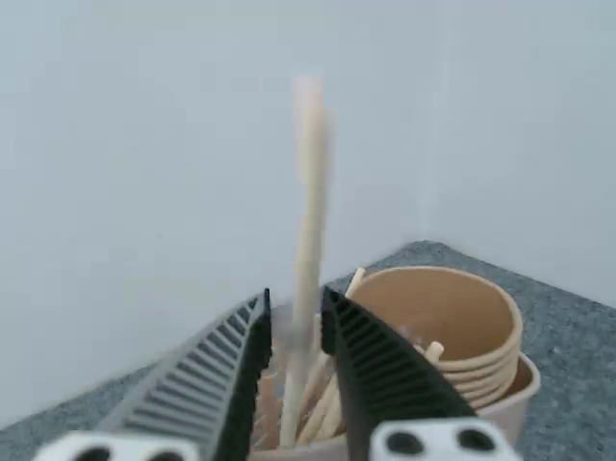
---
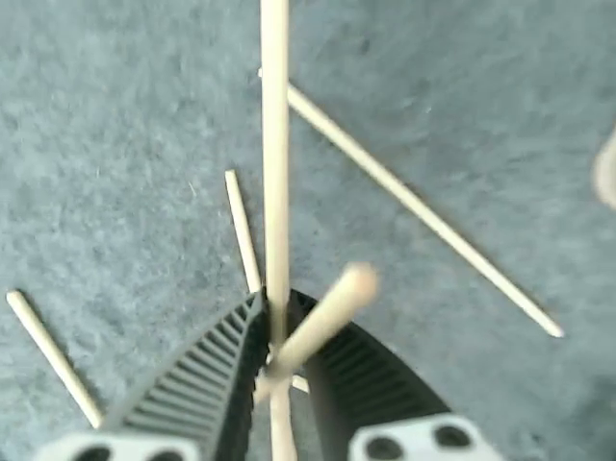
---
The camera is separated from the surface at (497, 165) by 8.0 inches.
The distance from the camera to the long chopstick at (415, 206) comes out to 8.1 inches.
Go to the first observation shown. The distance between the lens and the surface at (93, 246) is 14.4 inches.
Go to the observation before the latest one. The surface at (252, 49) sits 16.3 inches from the camera.
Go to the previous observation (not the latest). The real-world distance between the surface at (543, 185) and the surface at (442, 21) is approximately 10.2 inches.
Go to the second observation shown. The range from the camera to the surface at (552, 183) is 8.2 inches.
